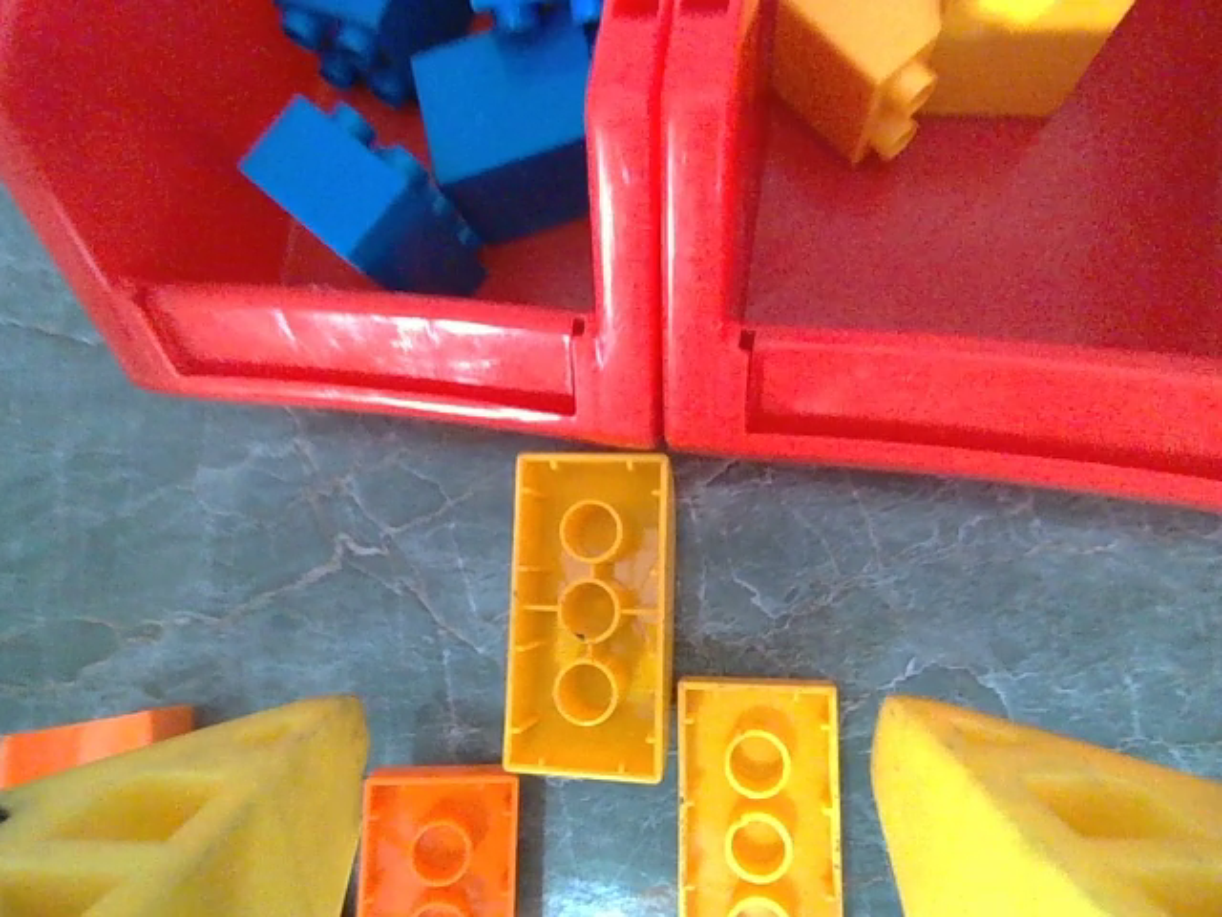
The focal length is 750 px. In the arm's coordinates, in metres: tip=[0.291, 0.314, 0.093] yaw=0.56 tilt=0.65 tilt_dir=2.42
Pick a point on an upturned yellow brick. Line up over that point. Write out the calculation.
Upturned yellow brick: at (587, 616)
Going straight down, the gripper lands at: (680, 674)
Gap right in the picture ≈ -0.019 m
Gap up in the picture ≈ 0.012 m
Picture right, in the arm's axes = (cos(yaw), sin(yaw)) = (cos(0.56), sin(0.56)) = (0.847, 0.531)
Picture up, in the arm's axes = (-sin(yaw), cos(yaw)) = (-0.531, 0.847)
Move = gap right × picture right + gap up × picture up = -0.019 × (0.847, 0.531) + 0.012 × (-0.531, 0.847) = (-0.022, 0.000) m
New position = tip + move = (0.291, 0.314) + (-0.022, 0.000) = (0.269, 0.314) m
Distance to move = √((-0.022)² + 0.000²) = 0.022 m
Lined up before moving (within 0.02 m)? 0.022 ≥ 0.02, so no
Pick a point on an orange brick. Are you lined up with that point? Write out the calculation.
Orange brick: at (442, 841)
Going straight down, the gripper lands at: (680, 674)
Gap right in the picture ≈ -0.052 m
Gap up in the picture ≈ -0.036 m
Picture right, in the arm's axes = (cos(yaw), sin(yaw)) = (cos(0.56), sin(0.56)) = (0.847, 0.531)
Picture up, in the arm's axes = (-sin(yaw), cos(yaw)) = (-0.531, 0.847)
Move = gap right × picture right + gap up × picture up = -0.052 × (0.847, 0.531) + (-0.036) × (-0.531, 0.847) = (-0.025, -0.058) m
New position = tip + move = (0.291, 0.314) + (-0.025, -0.058) = (0.266, 0.256) m
Distance to move = √((-0.025)² + (-0.058)²) = 0.063 m
Lined up (within 0.02 m)? 0.063 ≥ 0.02, so no
